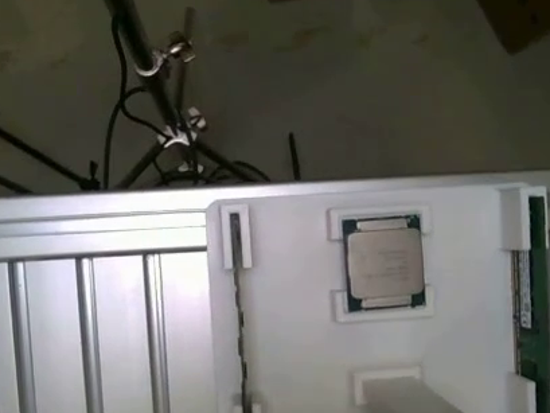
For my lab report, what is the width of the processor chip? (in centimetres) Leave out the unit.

4.4

